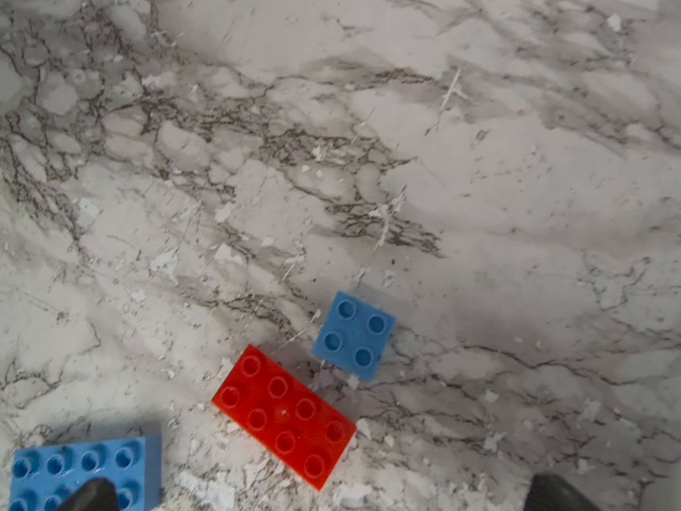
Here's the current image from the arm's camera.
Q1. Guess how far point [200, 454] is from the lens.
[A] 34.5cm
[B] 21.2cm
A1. [B]

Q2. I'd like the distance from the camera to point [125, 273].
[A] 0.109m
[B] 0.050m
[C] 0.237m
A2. [C]

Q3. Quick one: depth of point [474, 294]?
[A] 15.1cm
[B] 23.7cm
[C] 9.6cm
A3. [B]

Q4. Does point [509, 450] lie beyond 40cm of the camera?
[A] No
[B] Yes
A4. [A]

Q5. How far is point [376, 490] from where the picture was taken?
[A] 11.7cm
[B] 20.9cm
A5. [B]

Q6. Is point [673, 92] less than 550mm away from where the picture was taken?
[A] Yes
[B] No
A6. [A]

